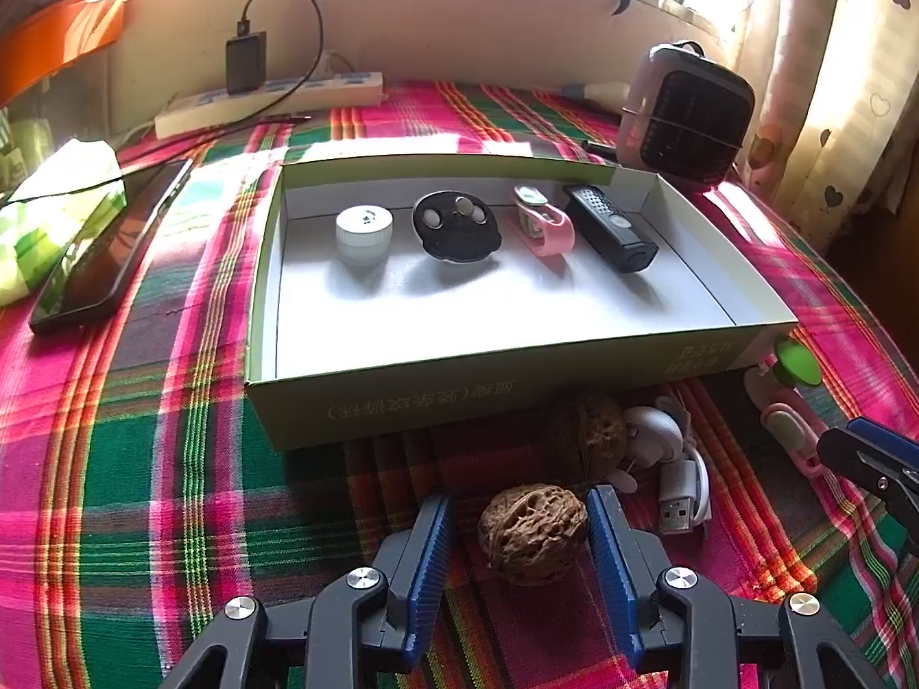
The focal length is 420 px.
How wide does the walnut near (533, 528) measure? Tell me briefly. From the image, the width of the walnut near (533, 528) is estimated at 3.0 cm.
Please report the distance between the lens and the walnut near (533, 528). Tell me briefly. The distance from the camera to the walnut near (533, 528) is 10.7 cm.
